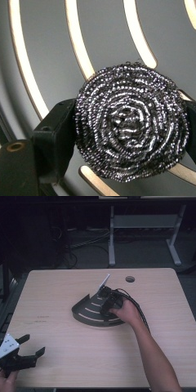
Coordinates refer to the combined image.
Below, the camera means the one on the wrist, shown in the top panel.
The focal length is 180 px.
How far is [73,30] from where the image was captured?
0.407 ft

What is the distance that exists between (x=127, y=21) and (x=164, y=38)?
0.028 m

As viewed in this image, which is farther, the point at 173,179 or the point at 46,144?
the point at 173,179

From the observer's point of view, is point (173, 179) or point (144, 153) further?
point (173, 179)

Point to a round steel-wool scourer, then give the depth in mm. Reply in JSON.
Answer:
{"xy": [132, 120], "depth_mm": 75}

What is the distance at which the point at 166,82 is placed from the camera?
0.078 meters

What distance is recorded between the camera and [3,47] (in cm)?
12.9

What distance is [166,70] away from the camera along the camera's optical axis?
11.7 cm

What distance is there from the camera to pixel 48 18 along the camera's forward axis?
12.6 cm

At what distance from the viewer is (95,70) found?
0.122 metres

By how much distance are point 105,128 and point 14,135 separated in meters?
0.079

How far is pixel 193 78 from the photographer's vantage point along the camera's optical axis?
0.377ft

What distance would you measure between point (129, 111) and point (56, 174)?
0.123 feet

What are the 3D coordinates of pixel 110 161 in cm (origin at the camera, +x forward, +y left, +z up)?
(7.8, -0.5, -2.8)

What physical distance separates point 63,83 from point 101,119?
0.189ft

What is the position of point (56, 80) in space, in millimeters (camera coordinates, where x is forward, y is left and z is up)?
(125, 28, 12)

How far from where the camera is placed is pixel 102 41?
0.122 metres
